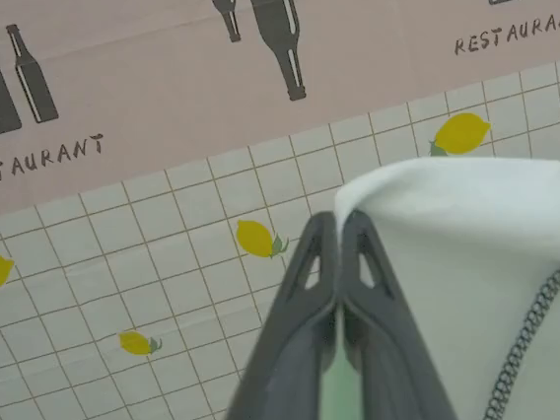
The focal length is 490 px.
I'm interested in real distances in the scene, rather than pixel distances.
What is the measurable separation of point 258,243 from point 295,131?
14.4 cm

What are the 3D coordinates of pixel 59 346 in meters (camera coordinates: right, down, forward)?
(-0.268, 0.167, 0.616)

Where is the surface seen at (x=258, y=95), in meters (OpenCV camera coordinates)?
(-0.024, -0.132, 0.555)

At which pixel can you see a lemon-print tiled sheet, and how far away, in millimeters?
(35, 329), 608 millimeters

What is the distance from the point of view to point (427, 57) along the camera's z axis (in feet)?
1.841

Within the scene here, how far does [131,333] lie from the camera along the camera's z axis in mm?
620

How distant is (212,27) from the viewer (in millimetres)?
532

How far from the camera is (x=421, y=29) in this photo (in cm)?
55.2

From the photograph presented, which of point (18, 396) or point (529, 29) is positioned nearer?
point (529, 29)

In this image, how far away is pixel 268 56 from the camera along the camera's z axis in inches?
21.46

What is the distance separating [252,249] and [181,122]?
0.174 meters

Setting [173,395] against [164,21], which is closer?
[164,21]

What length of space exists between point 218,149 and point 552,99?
1.393ft

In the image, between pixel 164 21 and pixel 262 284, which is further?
pixel 262 284

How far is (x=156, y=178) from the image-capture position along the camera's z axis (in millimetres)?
570

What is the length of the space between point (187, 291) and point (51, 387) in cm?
21.2

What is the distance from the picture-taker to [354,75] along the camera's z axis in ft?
1.835

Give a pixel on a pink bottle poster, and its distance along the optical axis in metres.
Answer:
(133, 23), 0.523 metres

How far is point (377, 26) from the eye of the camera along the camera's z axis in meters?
0.547
